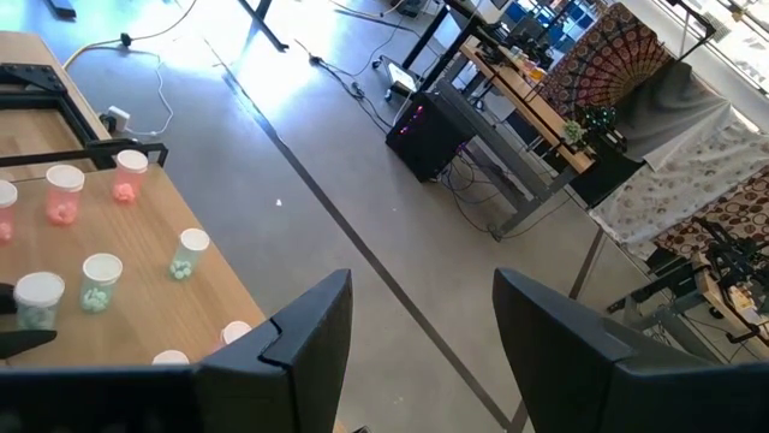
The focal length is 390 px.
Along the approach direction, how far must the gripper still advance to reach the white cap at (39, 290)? Depth-wise, along the approach, the white cap at (39, 290) lies in front of the fingers by 15.3 cm.
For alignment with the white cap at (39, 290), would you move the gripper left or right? Measured against the claw, the white cap at (39, 290) lies left.
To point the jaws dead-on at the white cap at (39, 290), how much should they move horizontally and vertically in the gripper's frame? In the gripper frame, pointing the fingers straight at the white cap at (39, 290) calls for a shift of 27.4 cm left and 9.6 cm down.
